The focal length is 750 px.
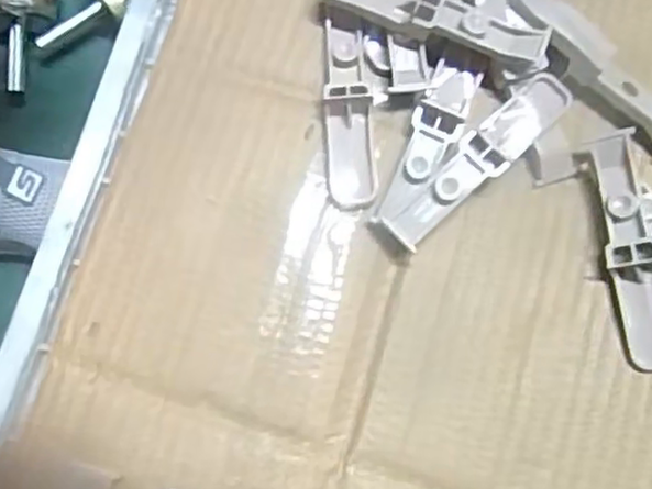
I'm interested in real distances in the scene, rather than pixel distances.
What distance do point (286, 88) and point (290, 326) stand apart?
109 millimetres

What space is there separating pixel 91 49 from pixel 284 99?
0.391 metres

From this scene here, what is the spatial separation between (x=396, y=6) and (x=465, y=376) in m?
0.163

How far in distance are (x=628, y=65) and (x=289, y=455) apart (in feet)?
0.746

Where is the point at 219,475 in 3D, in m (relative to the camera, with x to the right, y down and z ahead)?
(-0.044, 0.093, 0.305)

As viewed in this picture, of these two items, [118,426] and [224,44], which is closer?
[118,426]

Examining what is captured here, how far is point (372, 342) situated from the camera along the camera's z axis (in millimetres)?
322

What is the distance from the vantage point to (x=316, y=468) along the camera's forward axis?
0.310 metres

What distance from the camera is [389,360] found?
0.319m

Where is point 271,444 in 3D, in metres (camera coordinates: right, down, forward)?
(-0.023, 0.082, 0.310)

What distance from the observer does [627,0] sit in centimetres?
35.9

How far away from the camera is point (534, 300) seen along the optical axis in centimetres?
32.9

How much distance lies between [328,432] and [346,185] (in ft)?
0.346

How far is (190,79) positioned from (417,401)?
175 mm

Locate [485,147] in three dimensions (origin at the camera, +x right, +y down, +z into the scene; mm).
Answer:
(67, -41, 319)

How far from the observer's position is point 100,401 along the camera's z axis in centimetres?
31.0

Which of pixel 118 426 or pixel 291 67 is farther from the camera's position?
pixel 291 67

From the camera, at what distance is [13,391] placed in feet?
1.047

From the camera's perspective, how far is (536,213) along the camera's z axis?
335 mm

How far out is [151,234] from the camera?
0.324m
